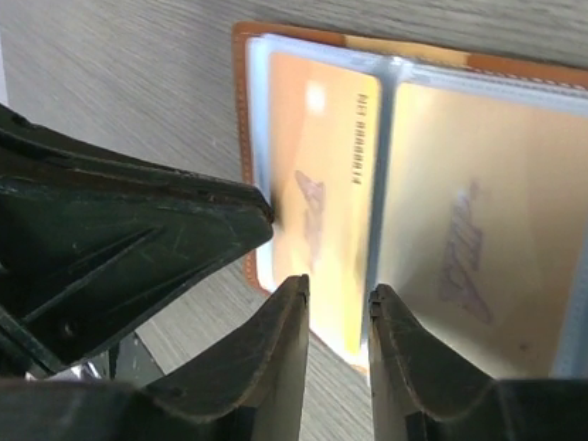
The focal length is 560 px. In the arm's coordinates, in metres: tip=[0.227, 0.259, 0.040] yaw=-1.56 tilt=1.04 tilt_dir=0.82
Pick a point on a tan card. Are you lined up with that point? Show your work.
Tan card: at (493, 179)
Spot straight below the gripper: (401, 274)
Error right in the image ≈ 0.037 m
Error up in the image ≈ 0.034 m
Image right, in the arm's axes = (cos(yaw), sin(yaw)) = (cos(-1.56), sin(-1.56)) = (0.011, -1.000)
Image up, in the arm's axes = (-sin(yaw), cos(yaw)) = (1.000, 0.011)
Move = error right × image right + error up × image up = 0.037 × (0.011, -1.000) + 0.034 × (1.000, 0.011) = (0.034, -0.037) m
Target = tip + move = (0.227, 0.259) + (0.034, -0.037) = (0.261, 0.222) m
Distance to move = √(0.034² + (-0.037)²) = 0.050 m
Lined up (within 0.02 m)? 0.050 ≥ 0.02, so no
